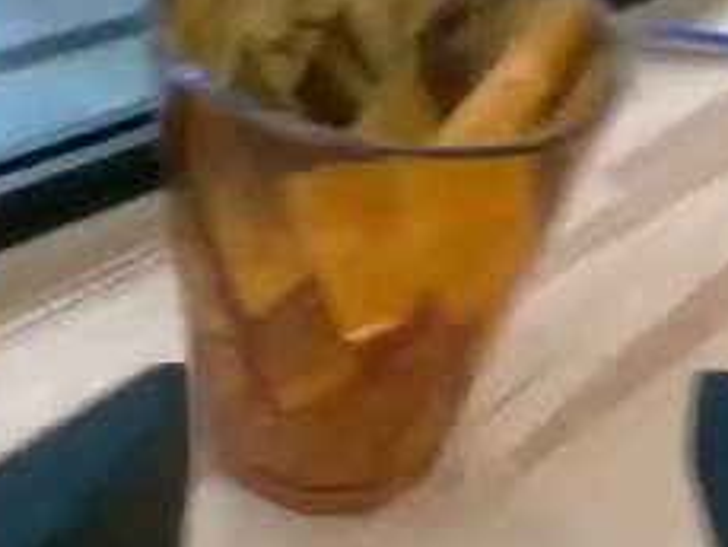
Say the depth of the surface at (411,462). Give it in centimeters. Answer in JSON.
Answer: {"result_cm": 24.7}
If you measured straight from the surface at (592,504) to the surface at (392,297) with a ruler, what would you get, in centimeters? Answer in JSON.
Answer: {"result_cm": 9.7}
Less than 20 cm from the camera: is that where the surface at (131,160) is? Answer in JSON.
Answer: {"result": false}
